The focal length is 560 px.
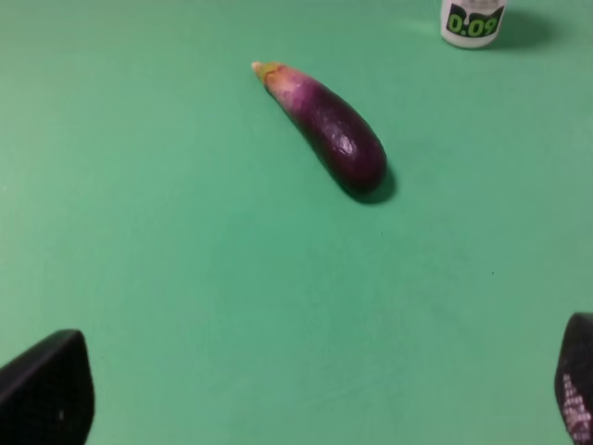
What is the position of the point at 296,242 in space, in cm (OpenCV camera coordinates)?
(0.1, 1.3, 31.5)

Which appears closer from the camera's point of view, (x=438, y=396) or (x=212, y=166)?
(x=438, y=396)

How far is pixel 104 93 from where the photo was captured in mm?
417

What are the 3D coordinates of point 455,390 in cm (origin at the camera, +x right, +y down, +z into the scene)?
(7.2, 7.7, 25.5)

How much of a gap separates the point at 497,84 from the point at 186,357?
0.901 feet

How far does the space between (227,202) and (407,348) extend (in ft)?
0.448

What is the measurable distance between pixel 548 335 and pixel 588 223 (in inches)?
3.01

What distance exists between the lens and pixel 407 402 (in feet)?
0.832

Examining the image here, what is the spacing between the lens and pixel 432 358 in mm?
266

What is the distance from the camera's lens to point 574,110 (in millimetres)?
368

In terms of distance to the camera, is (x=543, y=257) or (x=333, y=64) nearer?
(x=543, y=257)

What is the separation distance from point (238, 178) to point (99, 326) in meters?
0.119

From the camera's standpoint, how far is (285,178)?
347 mm

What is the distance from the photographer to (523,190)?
0.327 m

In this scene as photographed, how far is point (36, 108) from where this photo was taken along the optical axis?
1.346 feet

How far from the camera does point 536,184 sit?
0.330 meters

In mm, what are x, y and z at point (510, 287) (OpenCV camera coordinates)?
(108, 35, 287)

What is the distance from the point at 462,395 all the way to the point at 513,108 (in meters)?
0.205

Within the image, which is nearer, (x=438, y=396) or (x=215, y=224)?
(x=438, y=396)

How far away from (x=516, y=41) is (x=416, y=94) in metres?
0.098

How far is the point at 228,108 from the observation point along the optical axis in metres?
0.395
